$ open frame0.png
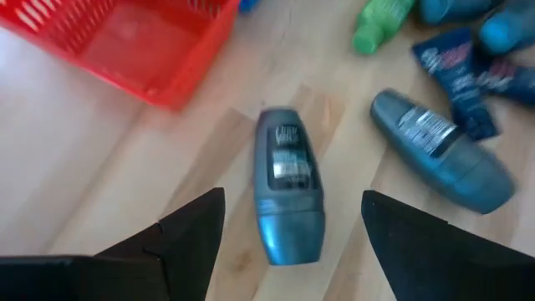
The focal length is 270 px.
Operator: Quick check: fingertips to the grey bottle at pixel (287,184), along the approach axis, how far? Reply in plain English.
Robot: 2.4 inches forward.
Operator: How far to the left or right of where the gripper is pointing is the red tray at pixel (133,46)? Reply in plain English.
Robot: It's 4.8 inches to the left.
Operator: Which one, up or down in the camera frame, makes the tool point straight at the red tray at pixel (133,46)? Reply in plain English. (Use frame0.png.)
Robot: Move the hand up.
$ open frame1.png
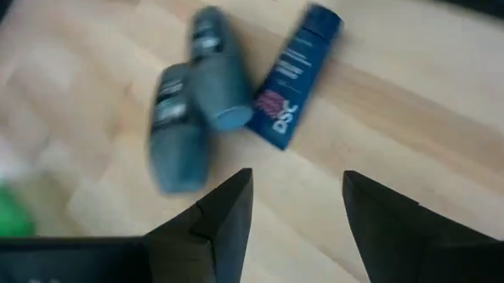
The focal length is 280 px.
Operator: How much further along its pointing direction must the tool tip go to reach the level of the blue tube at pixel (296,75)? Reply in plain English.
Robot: 4.1 inches ahead.
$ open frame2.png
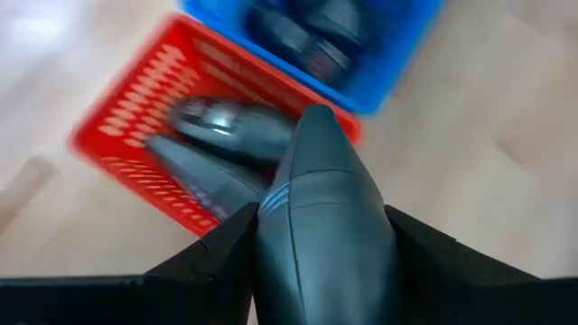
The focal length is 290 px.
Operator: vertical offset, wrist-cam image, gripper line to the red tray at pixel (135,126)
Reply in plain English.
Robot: 0.4 inches up.
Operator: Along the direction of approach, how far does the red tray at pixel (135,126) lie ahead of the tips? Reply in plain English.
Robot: Something like 4.4 inches.
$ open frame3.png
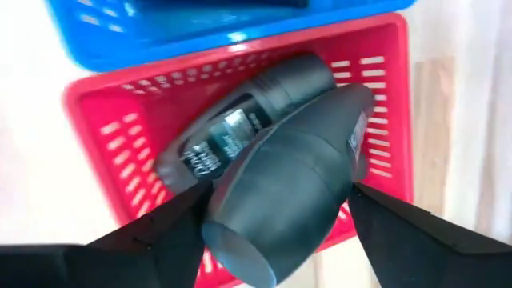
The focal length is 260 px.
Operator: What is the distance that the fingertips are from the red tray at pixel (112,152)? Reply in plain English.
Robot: I estimate 3.1 inches.
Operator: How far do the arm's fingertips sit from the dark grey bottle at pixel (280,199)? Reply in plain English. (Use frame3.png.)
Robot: The fingertips are 1.2 inches from the dark grey bottle at pixel (280,199).
